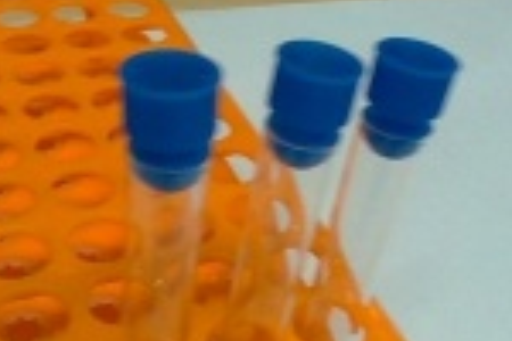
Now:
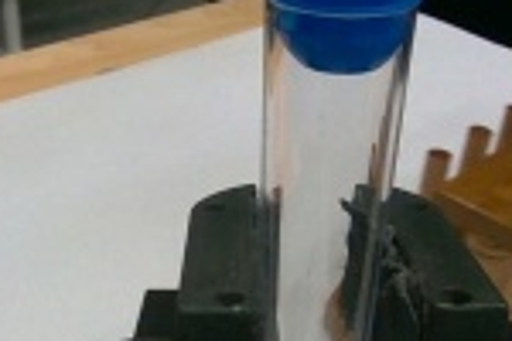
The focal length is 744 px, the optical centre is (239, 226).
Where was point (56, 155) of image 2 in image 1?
[502, 44]
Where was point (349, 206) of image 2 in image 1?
moved
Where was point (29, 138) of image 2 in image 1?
[475, 26]
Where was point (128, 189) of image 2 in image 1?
out of view
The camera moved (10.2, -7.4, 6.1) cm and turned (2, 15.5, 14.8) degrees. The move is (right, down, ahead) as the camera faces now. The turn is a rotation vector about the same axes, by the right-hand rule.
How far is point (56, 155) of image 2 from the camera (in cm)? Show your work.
Match in image 1: (502, 44)
Lens distortion: small
With the camera's turn undone = (502, 44) rotated by (-2, -15.5, -14.8) degrees = (244, 46)
Shift in x = 244 - 56 = 188 px
Pixels from centre = 244 - 239 = 5 px
Depth = (focal length · move right - pixels from centre · move ahead) / shift = (744 · 10.2 - 5 · 6.1) / 188 = (7588.8 - 30.5) / 188 = 7558.3 / 188 = 40.2 cm
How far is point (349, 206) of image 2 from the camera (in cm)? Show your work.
Match in image 1: it moved, so can't triangulate
Depth ≈ 7.1 cm
